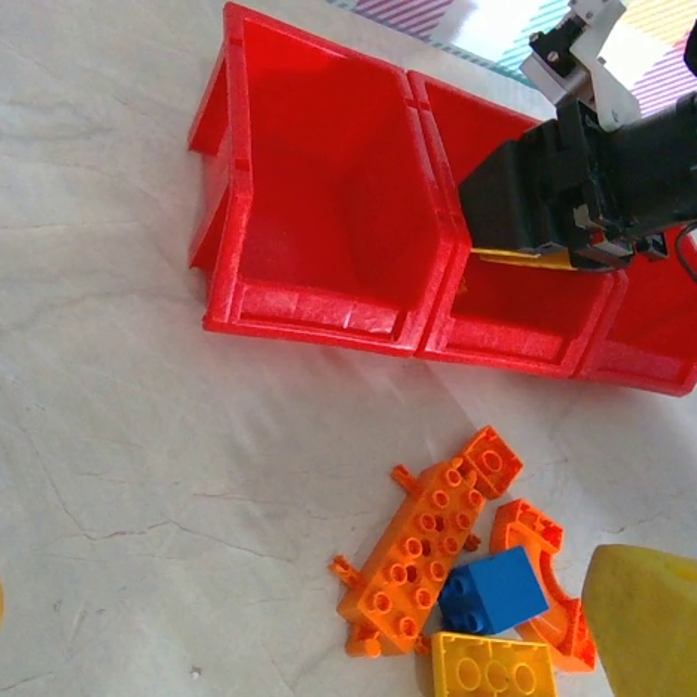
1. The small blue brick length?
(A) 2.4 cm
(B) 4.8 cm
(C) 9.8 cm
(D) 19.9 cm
B
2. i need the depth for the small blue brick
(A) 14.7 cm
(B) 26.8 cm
B
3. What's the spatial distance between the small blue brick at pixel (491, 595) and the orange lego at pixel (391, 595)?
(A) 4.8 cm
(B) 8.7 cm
A
